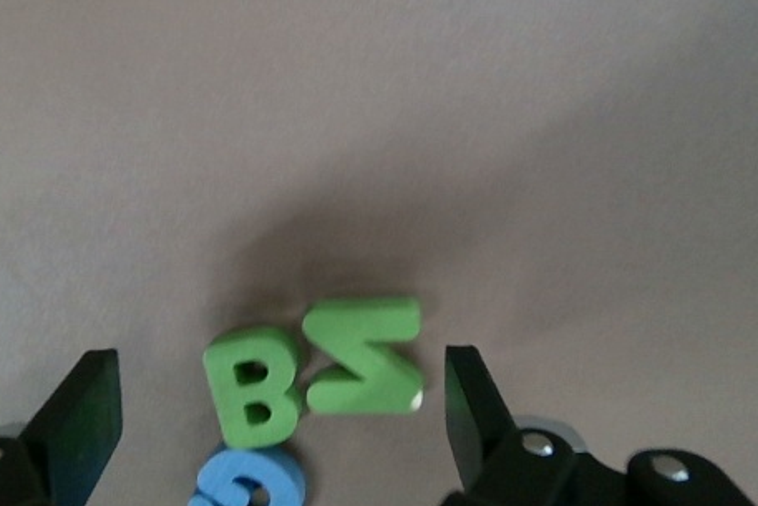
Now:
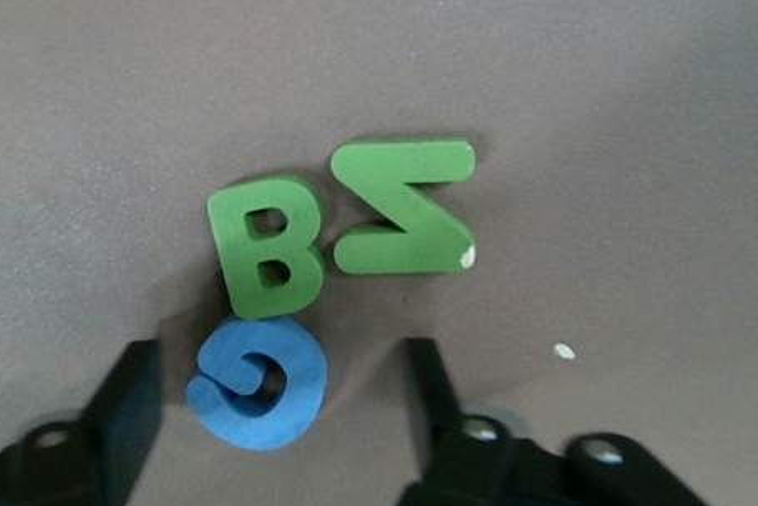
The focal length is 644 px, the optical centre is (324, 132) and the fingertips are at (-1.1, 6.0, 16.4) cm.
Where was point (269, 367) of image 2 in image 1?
[255, 489]
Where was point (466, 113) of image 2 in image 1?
[417, 276]
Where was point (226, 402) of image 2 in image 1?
out of view
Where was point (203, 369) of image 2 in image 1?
[201, 488]
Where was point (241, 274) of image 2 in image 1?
[231, 413]
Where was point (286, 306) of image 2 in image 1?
[268, 439]
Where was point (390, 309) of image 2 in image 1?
[356, 440]
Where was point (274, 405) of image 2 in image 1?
out of view
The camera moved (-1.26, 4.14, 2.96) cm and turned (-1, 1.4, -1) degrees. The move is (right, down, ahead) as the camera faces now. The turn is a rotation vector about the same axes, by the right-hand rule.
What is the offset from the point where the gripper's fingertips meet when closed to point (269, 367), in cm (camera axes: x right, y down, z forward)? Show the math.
Same point in image 1: (255, 489)
Lens distortion: small
Corrected for the turn = (255, 489) rotated by (1, -1.4, 1) degrees = (234, 474)
Parallax in y = 474 - 367 = 107 px
Pixels from centre = 474 - 132 = 342 px
Depth = (focal length × move down - pixels from centre × move ahead) / parallax = (644 × 4.14 - 342 × 2.96) / 107 = (2666.16 - 1012.32) / 107 = 1653.84 / 107 = 15.5 cm
Right of the camera = (x - centre x) × depth / focal length = (269 - 324) × 15.5 / 644 = -1.3 cm
Down from the camera = (y - centre y) × depth / focal length = (367 - 132) × 15.5 / 644 = 5.7 cm
Offset = (right, down, depth) - fingertips = (-1.3, 5.7, 15.5) - (-1.1, 6.0, 16.4) = (-0.2, -0.3, -0.9) cm
If I closed now, would that point be between the fingertips? yes
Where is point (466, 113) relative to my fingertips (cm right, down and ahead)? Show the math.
Same point in image 1: (417, 276)
Lens distortion: small
Corrected for the turn = (417, 276) rotated by (1, -1.4, 1) degrees = (398, 265)
Parallax in y = 265 - 113 = 152 px
Pixels from centre = 265 - 132 = 133 px
Depth = (focal length × move down - pixels from centre × move ahead) / parallax = (644 × 4.14 - 133 × 2.96) / 152 = (2666.16 - 393.68) / 152 = 2272.48 / 152 = 15.0 cm
Right of the camera = (x - centre x) × depth / focal length = (466 - 324) × 15.0 / 644 = 3.3 cm
Down from the camera = (y - centre y) × depth / focal length = (113 - 132) × 15.0 / 644 = -0.4 cm
Offset = (right, down, depth) - fingertips = (3.3, -0.4, 15.0) - (-1.1, 6.0, 16.4) = (4.4, -6.4, -1.4) cm
If I closed now, would that point be between the fingertips? no
